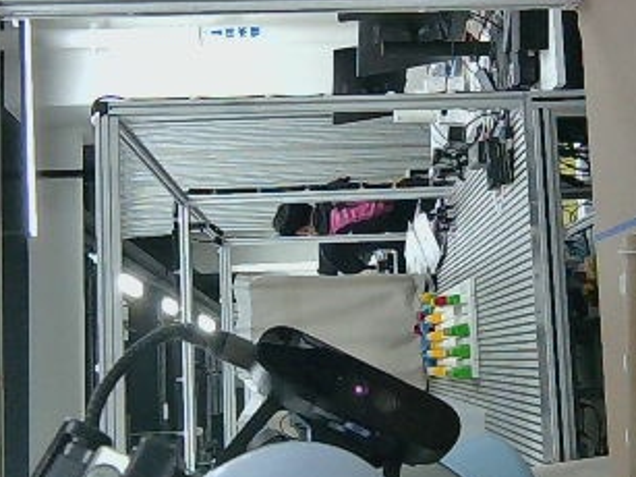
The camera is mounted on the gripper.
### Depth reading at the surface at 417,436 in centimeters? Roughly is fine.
38

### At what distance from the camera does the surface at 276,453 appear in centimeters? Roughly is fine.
18

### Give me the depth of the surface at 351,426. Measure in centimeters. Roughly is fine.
38

